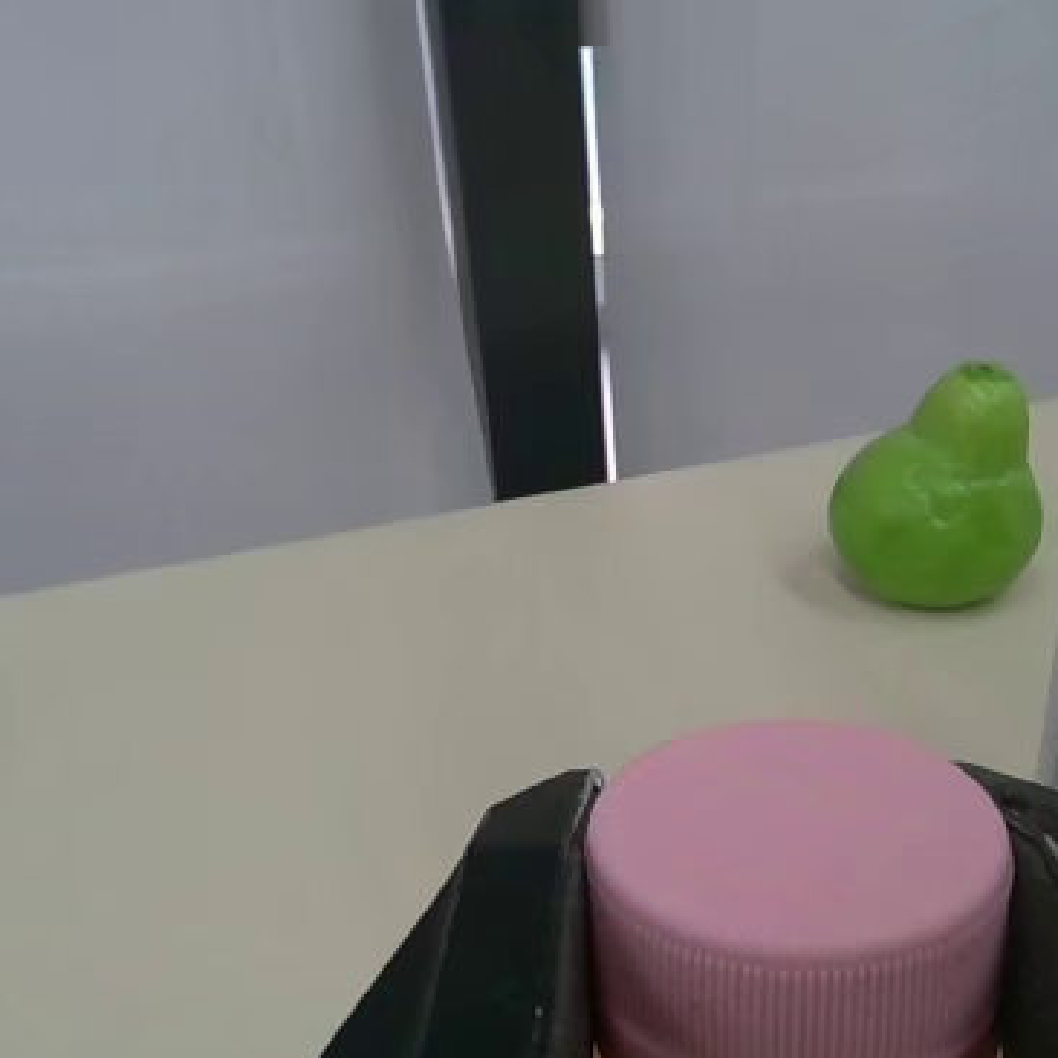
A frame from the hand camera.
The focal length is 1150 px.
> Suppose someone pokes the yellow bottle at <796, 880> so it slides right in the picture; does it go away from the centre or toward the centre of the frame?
away from the centre
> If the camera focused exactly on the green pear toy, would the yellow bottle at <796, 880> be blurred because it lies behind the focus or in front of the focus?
in front of the focus
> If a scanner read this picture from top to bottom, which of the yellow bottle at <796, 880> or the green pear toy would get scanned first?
the green pear toy
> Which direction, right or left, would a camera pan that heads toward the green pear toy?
right
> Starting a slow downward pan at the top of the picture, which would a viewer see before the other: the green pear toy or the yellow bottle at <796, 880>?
the green pear toy
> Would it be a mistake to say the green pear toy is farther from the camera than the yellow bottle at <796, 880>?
no
